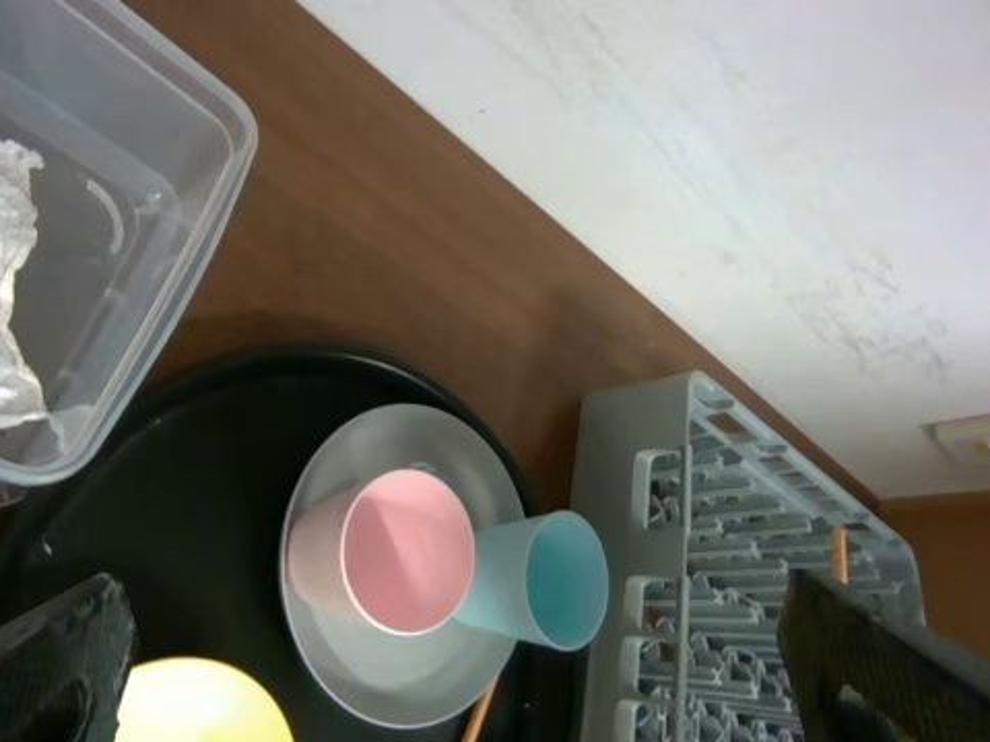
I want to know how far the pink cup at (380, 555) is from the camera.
13.1 inches

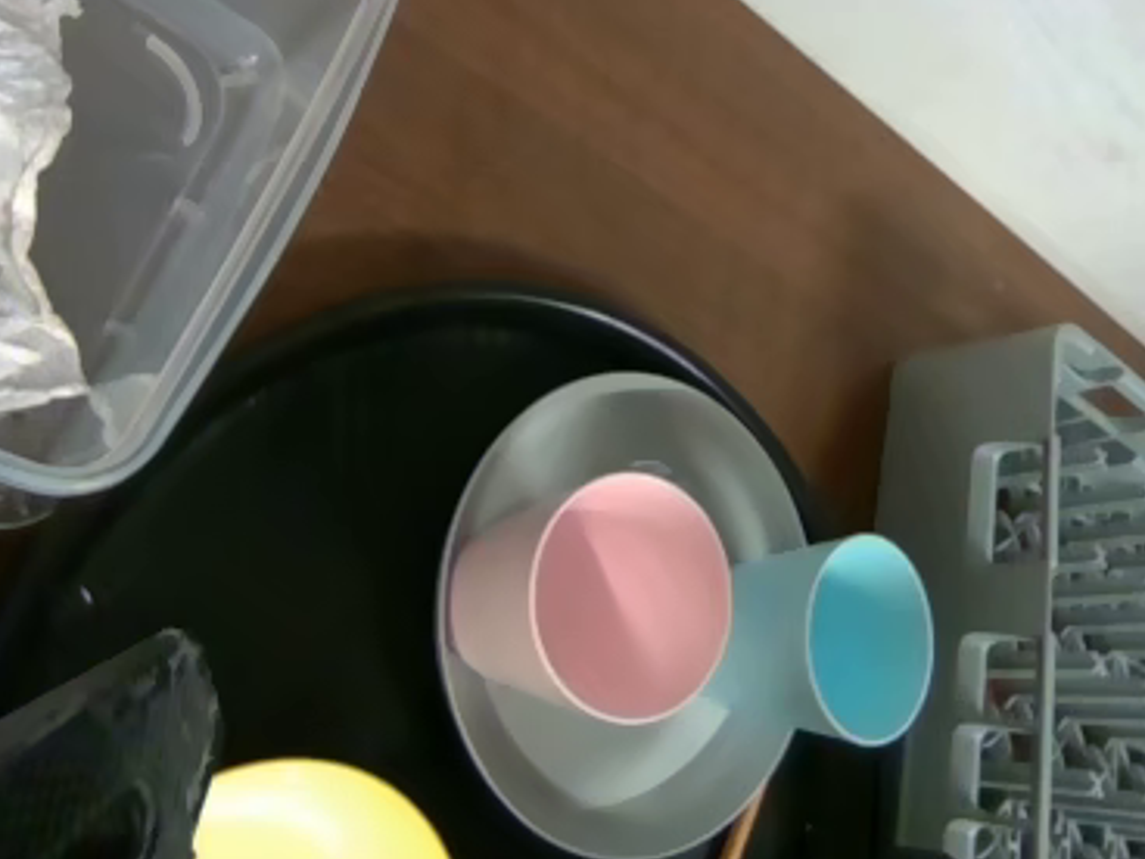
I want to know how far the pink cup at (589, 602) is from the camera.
13.1 inches

